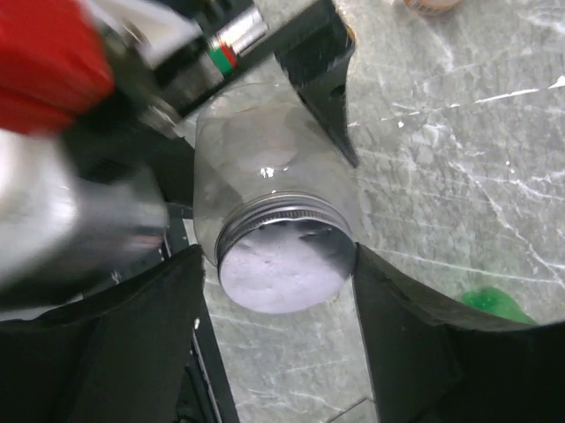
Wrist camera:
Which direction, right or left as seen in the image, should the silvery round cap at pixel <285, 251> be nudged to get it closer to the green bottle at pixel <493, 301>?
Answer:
right
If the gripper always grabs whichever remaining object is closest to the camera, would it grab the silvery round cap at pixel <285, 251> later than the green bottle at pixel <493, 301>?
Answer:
no
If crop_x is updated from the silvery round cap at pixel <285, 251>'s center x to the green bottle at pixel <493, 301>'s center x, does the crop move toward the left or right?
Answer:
right
